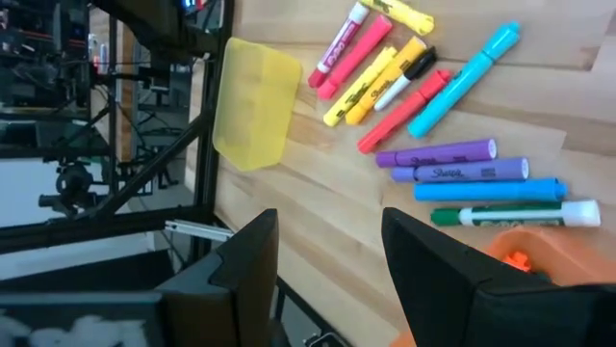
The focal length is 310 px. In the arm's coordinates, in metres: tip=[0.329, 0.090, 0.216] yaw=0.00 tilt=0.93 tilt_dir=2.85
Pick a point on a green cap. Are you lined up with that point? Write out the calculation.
Green cap: pixel (446, 216)
Where the gripper would land if it went straight down: (541, 174)
Error right in the picture ≈ -0.067 m
Error up in the picture ≈ -0.045 m
Picture right, in the arm's axes = (cos(yaw), sin(yaw)) = (cos(0.00), sin(0.00)) = (1.000, 0.000)
Picture up, in the arm's axes = (-sin(yaw), cos(yaw)) = (0.000, 1.000)
Move = error right · picture right + error up · picture up = -0.067 · (1.000, 0.000) + (-0.045) · (0.000, 1.000) = (-0.067, -0.045) m
New position = tip + move = (0.329, 0.090) + (-0.067, -0.045) = (0.262, 0.045) m
Distance to move = √((-0.067)² + (-0.045)²) = 0.081 m
Lined up (within 0.02 m)? 0.081 ≥ 0.02, so no
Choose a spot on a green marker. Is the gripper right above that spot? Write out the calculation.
Green marker: pixel (572, 213)
Where the gripper would land if it went straight down: (541, 174)
Error right in the picture ≈ 0.024 m
Error up in the picture ≈ -0.024 m
Picture right, in the arm's axes = (cos(yaw), sin(yaw)) = (cos(0.00), sin(0.00)) = (1.000, 0.000)
Picture up, in the arm's axes = (-sin(yaw), cos(yaw)) = (0.000, 1.000)
Move = error right · picture right + error up · picture up = 0.024 · (1.000, 0.000) + (-0.024) · (0.000, 1.000) = (0.024, -0.024) m
New position = tip + move = (0.329, 0.090) + (0.024, -0.024) = (0.353, 0.066) m
Distance to move = √(0.024² + (-0.024)²) = 0.034 m
Lined up (within 0.02 m)? 0.034 ≥ 0.02, so no
